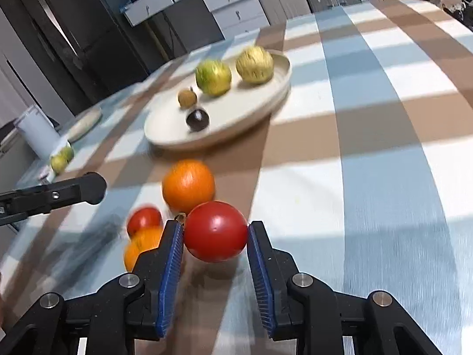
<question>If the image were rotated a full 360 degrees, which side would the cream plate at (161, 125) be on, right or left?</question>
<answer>left</answer>
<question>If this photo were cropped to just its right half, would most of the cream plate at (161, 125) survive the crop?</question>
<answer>no</answer>
